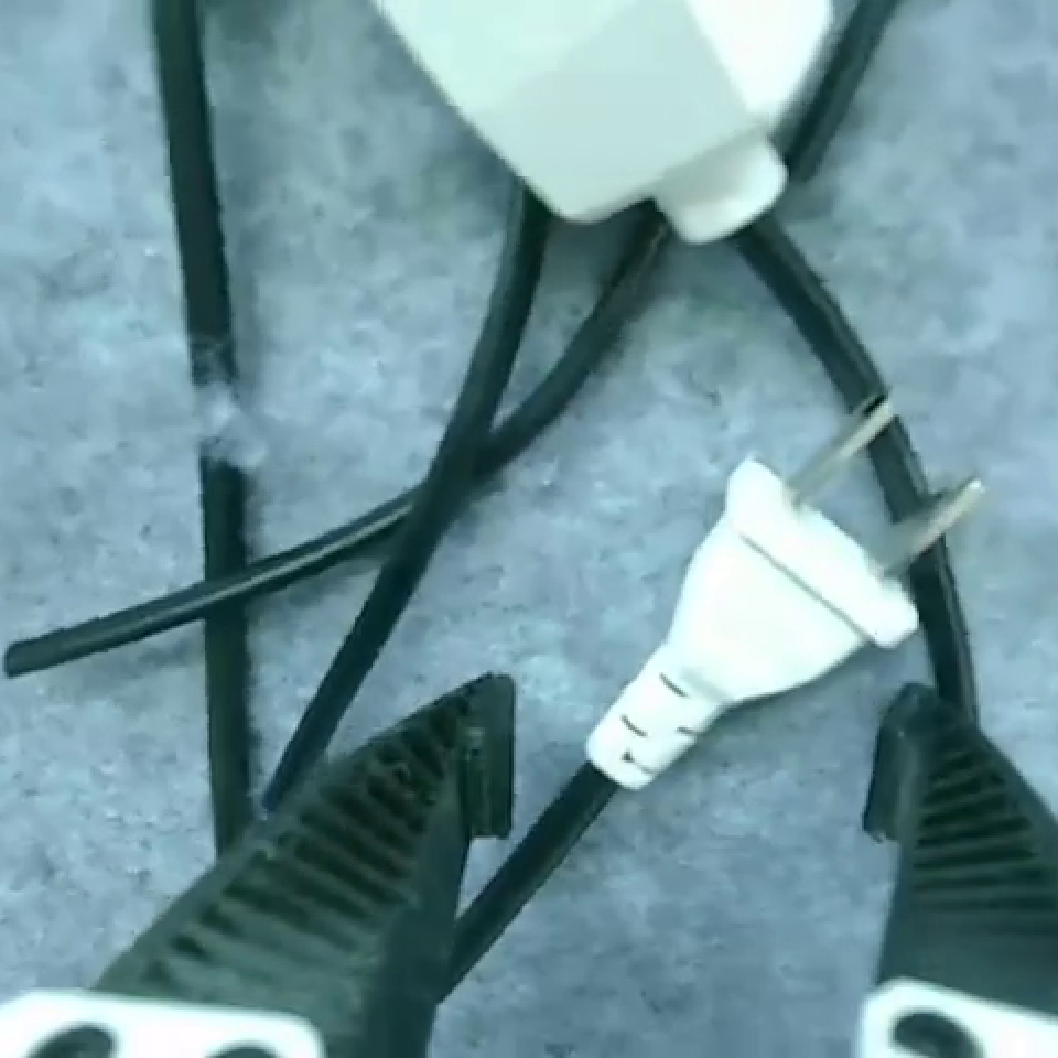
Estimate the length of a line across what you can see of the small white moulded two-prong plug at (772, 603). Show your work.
Actual size ~ 2.3 cm
Endpoints: (693, 560), (857, 649)
Size in the image = sqrt((857 - 693)**2 + (649 - 560)**2) = 187 px
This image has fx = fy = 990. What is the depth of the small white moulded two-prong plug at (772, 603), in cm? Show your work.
Depth = focal length * actual size / size in the image = 990 * 2.3 / 187 = 12.2 cm
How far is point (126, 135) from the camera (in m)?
0.13
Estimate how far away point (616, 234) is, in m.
0.12
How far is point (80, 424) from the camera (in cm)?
14.1
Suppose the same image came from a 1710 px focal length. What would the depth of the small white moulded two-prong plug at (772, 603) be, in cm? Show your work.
Depth = focal length * actual size / size in the image = 1710 * 2.3 / 187 = 21.0 cm
